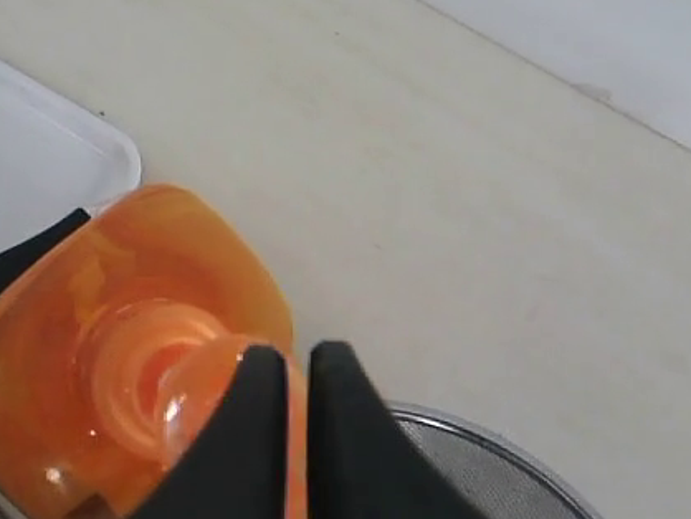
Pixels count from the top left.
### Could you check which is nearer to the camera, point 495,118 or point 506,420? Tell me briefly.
I'd say point 506,420.

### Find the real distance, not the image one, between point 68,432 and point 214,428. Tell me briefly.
Around 17.9 cm.

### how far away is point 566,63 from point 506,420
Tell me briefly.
It comes to 20.8 cm.

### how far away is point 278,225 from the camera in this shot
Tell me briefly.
I'd say 44.6 cm.

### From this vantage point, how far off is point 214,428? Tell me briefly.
9.2 cm, roughly.

